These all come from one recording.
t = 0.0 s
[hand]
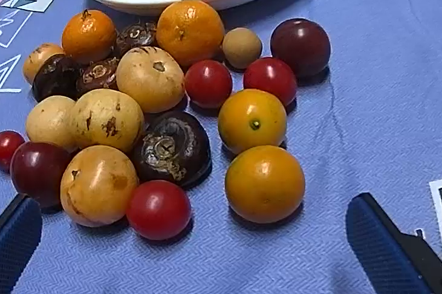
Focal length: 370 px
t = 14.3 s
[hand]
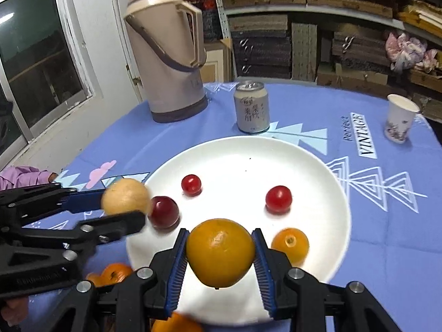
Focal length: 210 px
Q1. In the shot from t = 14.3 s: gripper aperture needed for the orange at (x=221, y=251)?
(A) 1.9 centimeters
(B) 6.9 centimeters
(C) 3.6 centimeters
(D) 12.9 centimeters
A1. (C) 3.6 centimeters

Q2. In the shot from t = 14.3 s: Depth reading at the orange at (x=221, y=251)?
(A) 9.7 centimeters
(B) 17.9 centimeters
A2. (A) 9.7 centimeters

